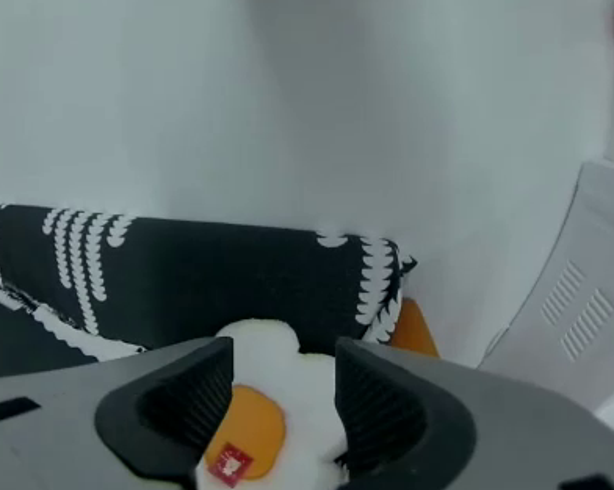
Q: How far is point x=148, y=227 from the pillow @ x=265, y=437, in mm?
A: 389
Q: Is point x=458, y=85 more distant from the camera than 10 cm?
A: yep
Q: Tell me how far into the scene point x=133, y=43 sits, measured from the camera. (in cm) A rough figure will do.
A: 25
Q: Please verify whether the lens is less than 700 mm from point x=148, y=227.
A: yep
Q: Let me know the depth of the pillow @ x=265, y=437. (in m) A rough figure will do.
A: 0.27
